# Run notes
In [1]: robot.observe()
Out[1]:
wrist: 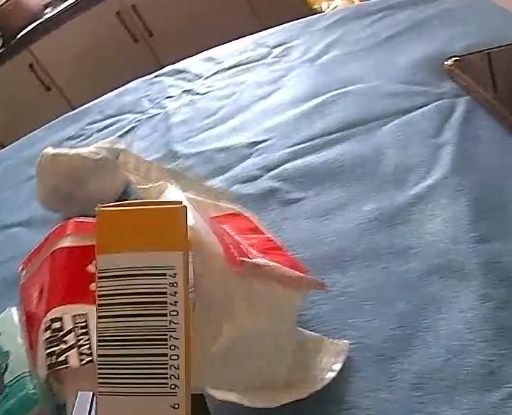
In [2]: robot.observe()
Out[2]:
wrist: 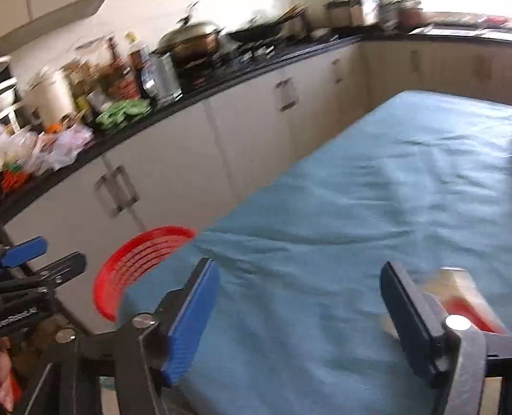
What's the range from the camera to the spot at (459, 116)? 43.6cm.
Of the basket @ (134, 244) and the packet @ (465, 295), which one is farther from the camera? The basket.
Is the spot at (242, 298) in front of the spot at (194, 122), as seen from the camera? Yes.
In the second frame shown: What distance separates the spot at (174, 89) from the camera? 90.9cm.
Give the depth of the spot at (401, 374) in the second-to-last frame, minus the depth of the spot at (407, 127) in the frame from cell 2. -30.3cm.
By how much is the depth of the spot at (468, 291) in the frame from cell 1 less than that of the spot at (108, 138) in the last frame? 60.2cm.
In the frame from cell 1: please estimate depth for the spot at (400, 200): 20.6cm.
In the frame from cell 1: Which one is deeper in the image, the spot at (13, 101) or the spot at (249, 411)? The spot at (13, 101).
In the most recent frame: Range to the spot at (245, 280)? 27.4cm.
